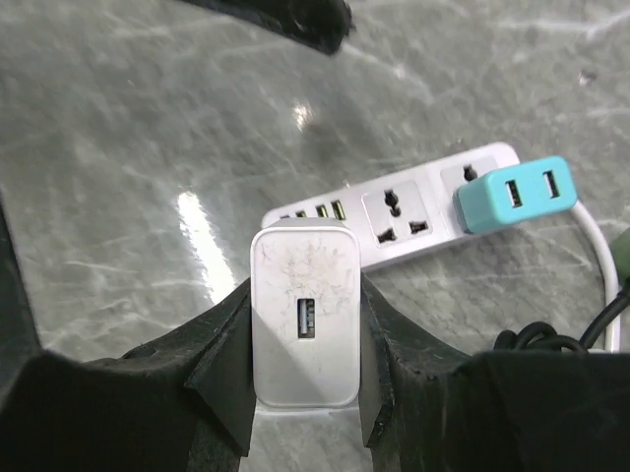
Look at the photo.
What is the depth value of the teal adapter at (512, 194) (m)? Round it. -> 0.17 meters
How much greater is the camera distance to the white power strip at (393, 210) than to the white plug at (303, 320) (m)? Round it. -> 0.11 meters
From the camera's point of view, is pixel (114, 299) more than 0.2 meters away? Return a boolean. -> true
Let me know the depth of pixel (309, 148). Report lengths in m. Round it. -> 0.27 meters
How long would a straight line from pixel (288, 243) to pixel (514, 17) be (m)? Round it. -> 0.28 meters
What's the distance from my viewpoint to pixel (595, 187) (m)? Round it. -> 0.25 meters
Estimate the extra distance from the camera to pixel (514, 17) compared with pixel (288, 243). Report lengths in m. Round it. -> 0.17 meters
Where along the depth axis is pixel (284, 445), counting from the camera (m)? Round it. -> 0.23 meters
